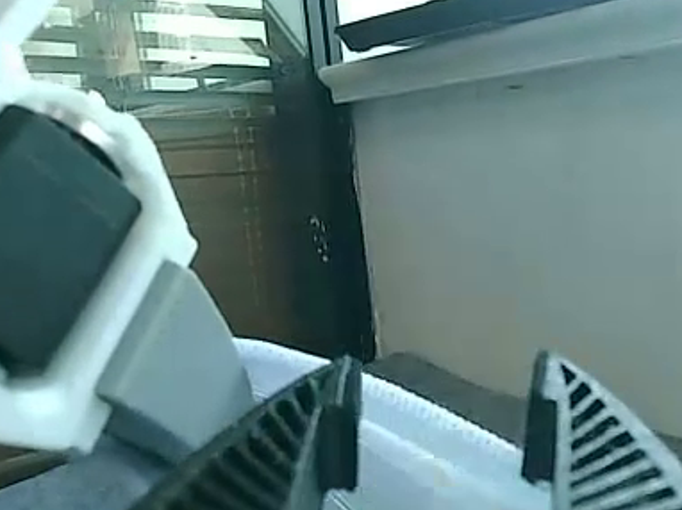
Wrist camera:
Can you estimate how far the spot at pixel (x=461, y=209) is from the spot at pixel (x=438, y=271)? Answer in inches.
about 2.4 inches
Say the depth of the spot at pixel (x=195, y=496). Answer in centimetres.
about 9.6 centimetres
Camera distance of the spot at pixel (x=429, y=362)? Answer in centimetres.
about 67.0 centimetres
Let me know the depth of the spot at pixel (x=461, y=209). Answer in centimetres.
about 59.9 centimetres
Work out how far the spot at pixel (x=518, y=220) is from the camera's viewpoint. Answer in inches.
about 21.7 inches
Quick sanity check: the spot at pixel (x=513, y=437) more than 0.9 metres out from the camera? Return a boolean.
false
